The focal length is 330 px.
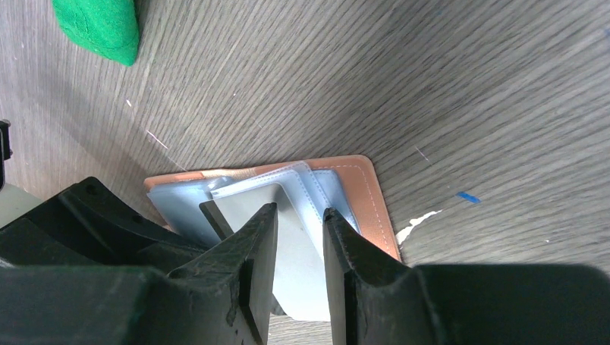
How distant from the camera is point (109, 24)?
0.129m

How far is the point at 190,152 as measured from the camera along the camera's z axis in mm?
182

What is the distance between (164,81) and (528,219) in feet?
0.541

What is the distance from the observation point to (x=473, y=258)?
0.129 metres

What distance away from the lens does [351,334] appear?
6.4 cm

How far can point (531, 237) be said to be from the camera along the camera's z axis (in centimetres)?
11.3

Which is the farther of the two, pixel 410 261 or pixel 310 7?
pixel 410 261

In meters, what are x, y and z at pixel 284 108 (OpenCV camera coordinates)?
(-0.008, -0.026, 0.134)

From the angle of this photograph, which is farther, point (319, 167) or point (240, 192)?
point (240, 192)

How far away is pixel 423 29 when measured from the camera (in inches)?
3.72

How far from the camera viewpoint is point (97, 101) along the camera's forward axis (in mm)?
200

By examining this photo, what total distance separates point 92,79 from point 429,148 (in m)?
0.188

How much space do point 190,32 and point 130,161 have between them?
0.121 meters

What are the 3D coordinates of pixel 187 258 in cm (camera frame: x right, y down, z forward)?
(-6.7, 4.9, 18.8)

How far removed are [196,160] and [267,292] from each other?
0.098m

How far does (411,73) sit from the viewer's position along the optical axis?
0.103 m

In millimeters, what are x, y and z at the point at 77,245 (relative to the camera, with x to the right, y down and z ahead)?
(-125, 40, 178)

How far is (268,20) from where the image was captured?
11.6cm

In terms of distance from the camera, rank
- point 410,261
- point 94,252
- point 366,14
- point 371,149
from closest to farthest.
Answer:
point 366,14 < point 371,149 < point 410,261 < point 94,252

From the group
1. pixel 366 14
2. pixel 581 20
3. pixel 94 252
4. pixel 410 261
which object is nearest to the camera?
pixel 581 20

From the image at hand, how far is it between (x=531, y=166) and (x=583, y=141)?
0.047 feet

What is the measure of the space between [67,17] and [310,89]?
113 millimetres

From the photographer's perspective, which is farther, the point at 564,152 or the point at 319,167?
the point at 319,167
